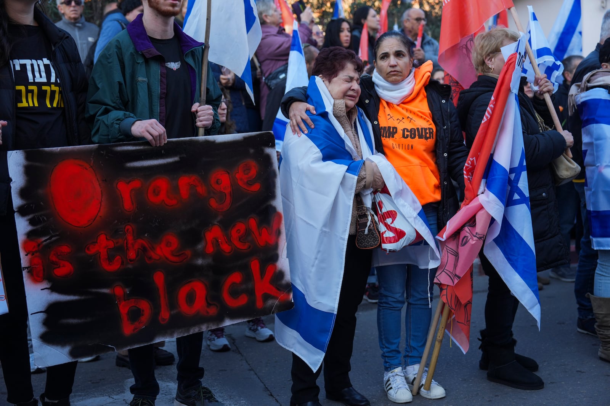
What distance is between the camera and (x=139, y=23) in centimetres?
311

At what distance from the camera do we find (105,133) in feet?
9.64

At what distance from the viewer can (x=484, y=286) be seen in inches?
229

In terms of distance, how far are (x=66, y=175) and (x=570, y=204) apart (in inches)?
193

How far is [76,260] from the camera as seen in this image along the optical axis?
2727 millimetres

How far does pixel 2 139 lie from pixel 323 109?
4.94 feet

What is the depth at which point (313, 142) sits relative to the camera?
3.15m

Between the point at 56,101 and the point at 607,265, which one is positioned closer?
the point at 56,101

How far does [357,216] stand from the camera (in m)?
3.23

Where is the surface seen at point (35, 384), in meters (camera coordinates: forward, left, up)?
(3.85, 1.64, -1.11)

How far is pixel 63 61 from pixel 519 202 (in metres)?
2.42

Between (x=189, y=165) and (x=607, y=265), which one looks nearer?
(x=189, y=165)

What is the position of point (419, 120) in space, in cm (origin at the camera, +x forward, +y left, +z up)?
(349, -63, 46)

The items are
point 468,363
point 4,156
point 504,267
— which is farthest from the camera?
point 468,363

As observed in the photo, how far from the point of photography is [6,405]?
11.7ft

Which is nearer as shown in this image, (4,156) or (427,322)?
(4,156)

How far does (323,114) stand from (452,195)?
0.90 metres

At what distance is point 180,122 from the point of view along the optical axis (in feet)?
10.5

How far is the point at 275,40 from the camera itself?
605cm

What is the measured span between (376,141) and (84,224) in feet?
5.29

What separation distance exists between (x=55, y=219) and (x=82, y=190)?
0.17 meters

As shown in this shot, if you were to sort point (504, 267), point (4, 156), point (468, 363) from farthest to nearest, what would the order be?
point (468, 363) > point (504, 267) > point (4, 156)

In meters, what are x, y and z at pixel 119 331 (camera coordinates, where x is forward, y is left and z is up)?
(2.83, 0.83, -0.57)
